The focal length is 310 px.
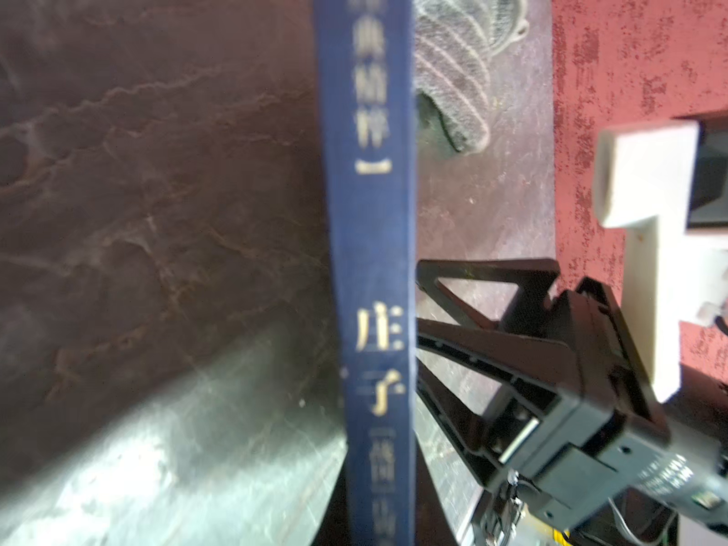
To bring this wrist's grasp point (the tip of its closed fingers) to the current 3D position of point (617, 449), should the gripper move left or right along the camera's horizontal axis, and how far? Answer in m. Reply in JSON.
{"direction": "right", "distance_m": 0.080}

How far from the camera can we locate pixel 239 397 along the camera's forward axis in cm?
12.8

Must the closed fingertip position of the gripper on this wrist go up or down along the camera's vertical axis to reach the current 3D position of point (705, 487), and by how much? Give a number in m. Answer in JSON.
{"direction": "down", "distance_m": 0.030}

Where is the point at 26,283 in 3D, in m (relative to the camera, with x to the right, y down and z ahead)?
(-0.089, 0.003, 0.087)

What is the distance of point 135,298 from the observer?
103 mm

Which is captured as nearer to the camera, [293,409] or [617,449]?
[617,449]

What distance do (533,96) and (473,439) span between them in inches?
14.95

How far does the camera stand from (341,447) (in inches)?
6.61

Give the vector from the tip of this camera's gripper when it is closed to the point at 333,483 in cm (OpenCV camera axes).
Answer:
(-2.2, 5.5, 7.0)

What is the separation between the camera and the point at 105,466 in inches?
4.00

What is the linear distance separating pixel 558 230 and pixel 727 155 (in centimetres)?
49.5

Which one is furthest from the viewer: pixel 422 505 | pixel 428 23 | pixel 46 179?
pixel 428 23

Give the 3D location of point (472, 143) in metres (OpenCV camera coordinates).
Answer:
(0.070, -0.078, 0.193)

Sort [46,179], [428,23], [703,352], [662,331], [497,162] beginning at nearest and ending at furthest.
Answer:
[46,179], [662,331], [428,23], [497,162], [703,352]

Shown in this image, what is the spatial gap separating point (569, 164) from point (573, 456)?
0.501 meters

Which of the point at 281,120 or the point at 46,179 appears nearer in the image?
the point at 46,179

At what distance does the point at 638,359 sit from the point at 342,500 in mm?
132

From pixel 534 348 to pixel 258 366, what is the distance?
0.113 m

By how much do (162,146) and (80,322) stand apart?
56mm

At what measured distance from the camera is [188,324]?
0.372 feet

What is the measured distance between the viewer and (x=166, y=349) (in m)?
0.110

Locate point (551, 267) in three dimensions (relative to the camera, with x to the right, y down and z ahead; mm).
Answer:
(108, -3, 170)

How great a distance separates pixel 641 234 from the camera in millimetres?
111

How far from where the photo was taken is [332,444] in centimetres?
16.3

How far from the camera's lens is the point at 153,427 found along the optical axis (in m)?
0.109

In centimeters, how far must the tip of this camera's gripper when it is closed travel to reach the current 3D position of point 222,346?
7.0
